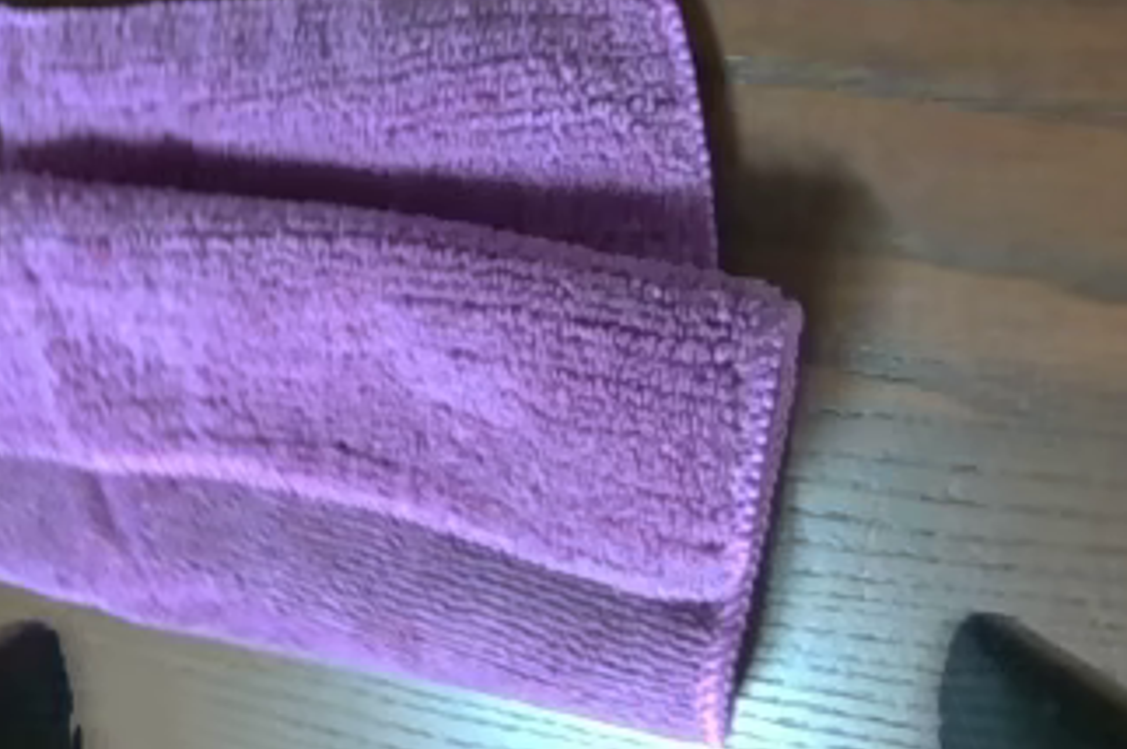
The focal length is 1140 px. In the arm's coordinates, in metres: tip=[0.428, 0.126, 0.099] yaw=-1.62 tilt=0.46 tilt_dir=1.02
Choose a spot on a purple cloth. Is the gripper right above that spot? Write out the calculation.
Purple cloth: pixel (201, 309)
Where the gripper would land: (708, 424)
Gap right in the picture ≈ -0.095 m
Gap up in the picture ≈ 0.006 m
Picture right, in the arm's axes = (cos(yaw), sin(yaw)) = (cos(-1.62), sin(-1.62)) = (-0.049, -0.999)
Picture up, in the arm's axes = (-sin(yaw), cos(yaw)) = (0.999, -0.049)
Move = gap right × picture right + gap up × picture up = -0.095 × (-0.049, -0.999) + 0.006 × (0.999, -0.049) = (0.011, 0.095) m
Goal = tip + move = (0.428, 0.126) + (0.011, 0.095) = (0.439, 0.221) m
Length of the move = √(0.011² + 0.095²) = 0.096 m
Lined up (within 0.02 m)? 0.096 ≥ 0.02, so no
